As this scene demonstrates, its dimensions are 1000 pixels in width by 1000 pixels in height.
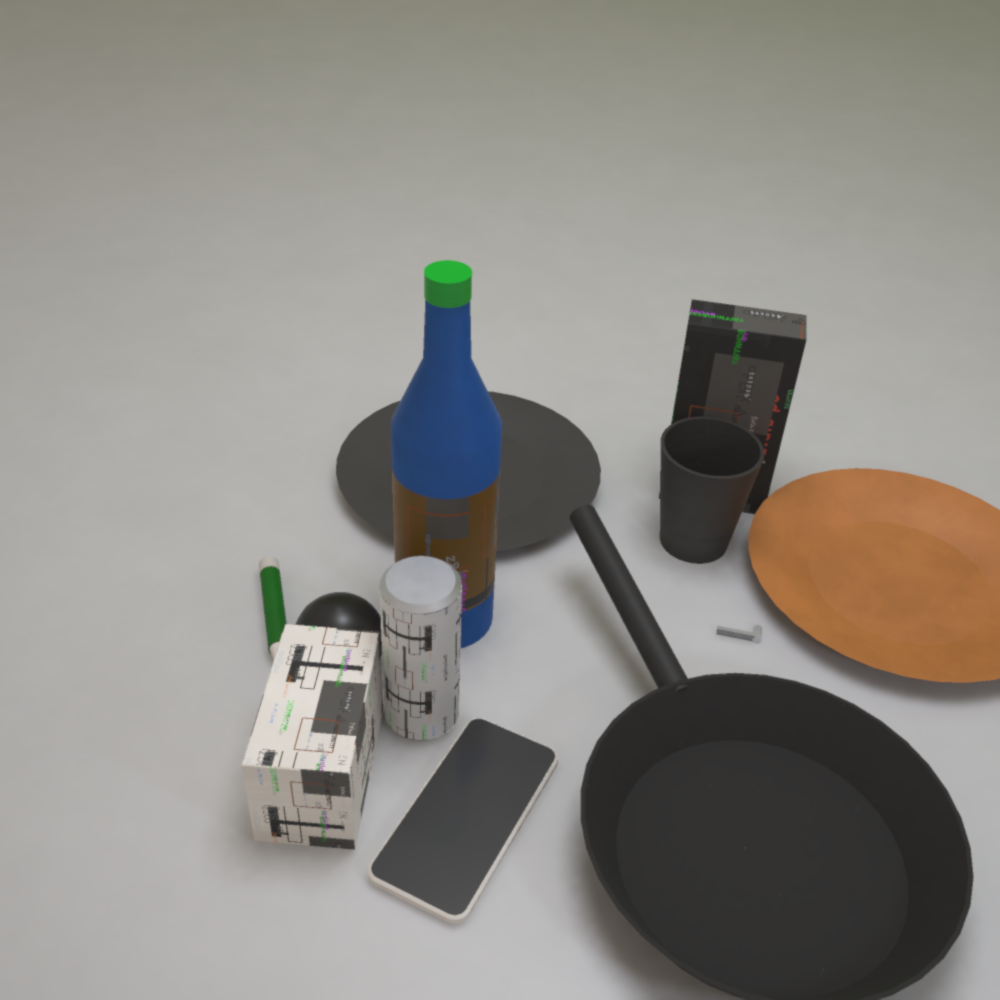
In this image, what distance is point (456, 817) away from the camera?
729mm

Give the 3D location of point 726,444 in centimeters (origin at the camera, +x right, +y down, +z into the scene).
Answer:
(18.9, -4.6, 93.4)

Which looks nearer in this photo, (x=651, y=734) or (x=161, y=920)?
(x=161, y=920)

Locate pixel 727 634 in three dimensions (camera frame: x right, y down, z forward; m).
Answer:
(0.178, 0.105, 0.872)

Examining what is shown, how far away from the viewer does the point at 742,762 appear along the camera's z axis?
777 mm

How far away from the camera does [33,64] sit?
5.910 ft

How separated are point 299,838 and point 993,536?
2.076ft

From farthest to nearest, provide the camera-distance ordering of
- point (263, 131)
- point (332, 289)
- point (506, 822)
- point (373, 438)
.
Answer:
1. point (263, 131)
2. point (332, 289)
3. point (373, 438)
4. point (506, 822)

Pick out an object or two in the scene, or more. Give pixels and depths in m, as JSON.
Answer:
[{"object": "cup", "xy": [702, 498], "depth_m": 0.884}, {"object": "box", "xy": [742, 375], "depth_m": 0.908}]

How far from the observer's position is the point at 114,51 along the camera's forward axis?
186.4 cm

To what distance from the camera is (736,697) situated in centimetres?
78.7

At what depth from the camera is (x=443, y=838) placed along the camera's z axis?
0.716 m

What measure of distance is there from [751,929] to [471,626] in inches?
11.49

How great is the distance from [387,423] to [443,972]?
53.7cm

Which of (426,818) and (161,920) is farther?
(426,818)

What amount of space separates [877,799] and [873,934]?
9.8 centimetres

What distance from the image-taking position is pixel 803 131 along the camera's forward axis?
1705 mm

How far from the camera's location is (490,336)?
1.209 metres
